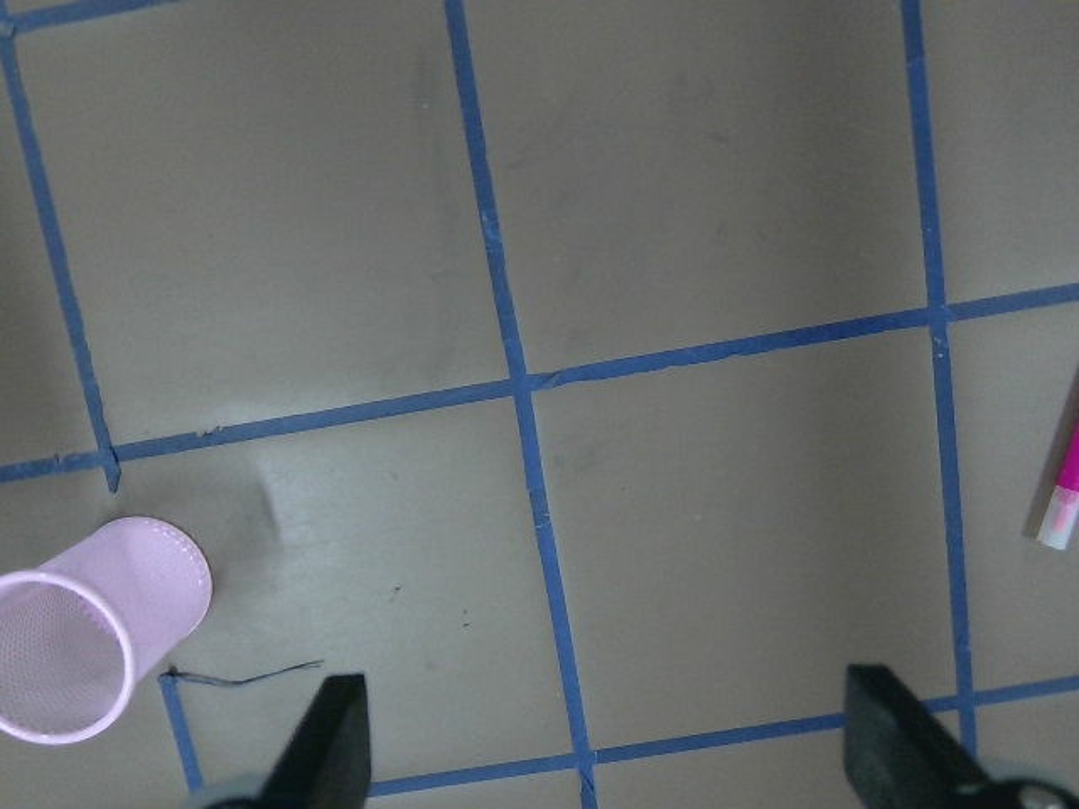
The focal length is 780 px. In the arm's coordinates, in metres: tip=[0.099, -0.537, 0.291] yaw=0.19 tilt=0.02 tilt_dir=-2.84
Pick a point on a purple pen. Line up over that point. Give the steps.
Purple pen: at (1054, 526)
Where the gripper would land: (574, 446)
Offset right in the image ≈ 0.280 m
Offset up in the image ≈ -0.055 m
Image right, in the arm's axes = (cos(yaw), sin(yaw)) = (cos(0.19), sin(0.19)) = (0.982, 0.189)
Image up, in the arm's axes = (-sin(yaw), cos(yaw)) = (-0.189, 0.982)
Move = offset right × image right + offset up × image up = 0.280 × (0.982, 0.189) + (-0.055) × (-0.189, 0.982) = (0.285, -0.001) m
Target = tip + move = (0.099, -0.537) + (0.285, -0.001) = (0.384, -0.538) m
Distance to move = √(0.285² + (-0.001)²) = 0.285 m
Lined up to begin with (within 0.02 m)? 0.285 ≥ 0.02, so no
